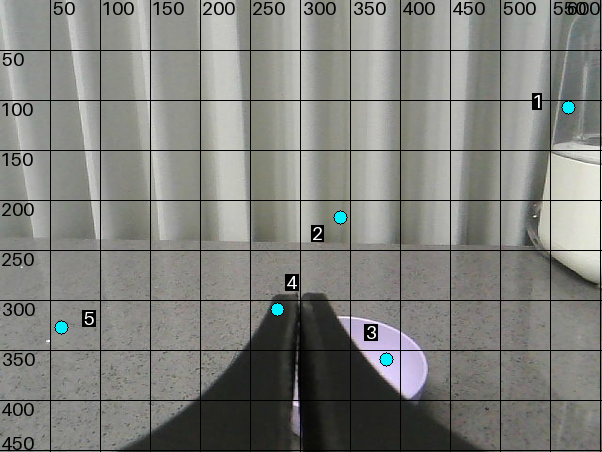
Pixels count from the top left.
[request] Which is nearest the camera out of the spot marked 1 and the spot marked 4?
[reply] The spot marked 4
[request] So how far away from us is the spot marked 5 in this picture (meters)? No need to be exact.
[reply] Approx. 0.55 m
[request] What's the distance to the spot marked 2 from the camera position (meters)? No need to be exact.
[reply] Approx. 0.83 m
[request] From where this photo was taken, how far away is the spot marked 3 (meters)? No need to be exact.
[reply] Approx. 0.41 m
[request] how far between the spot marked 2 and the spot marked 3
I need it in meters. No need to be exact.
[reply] Approx. 0.43 m
